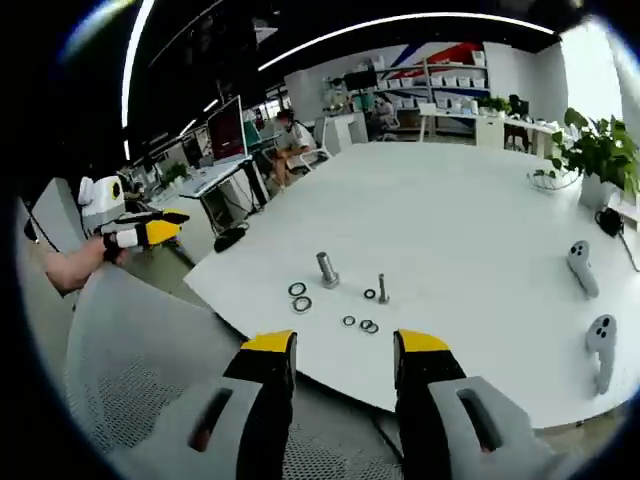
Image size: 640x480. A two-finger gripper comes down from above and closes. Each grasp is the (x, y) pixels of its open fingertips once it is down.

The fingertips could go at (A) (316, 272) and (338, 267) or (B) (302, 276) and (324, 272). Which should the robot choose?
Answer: A

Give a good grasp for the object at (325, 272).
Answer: [[316, 272], [338, 267]]

